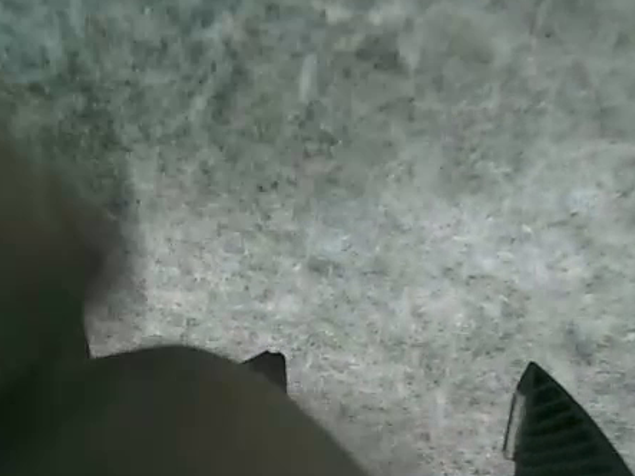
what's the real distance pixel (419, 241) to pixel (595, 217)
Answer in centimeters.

3.9 centimeters.

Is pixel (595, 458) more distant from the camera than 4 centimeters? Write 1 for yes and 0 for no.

1

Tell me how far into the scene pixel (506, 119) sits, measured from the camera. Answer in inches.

5.3 inches.

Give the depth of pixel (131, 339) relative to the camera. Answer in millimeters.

193 millimeters.

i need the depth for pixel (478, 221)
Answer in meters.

0.149 meters.

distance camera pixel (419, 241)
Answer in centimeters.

15.5 centimeters.

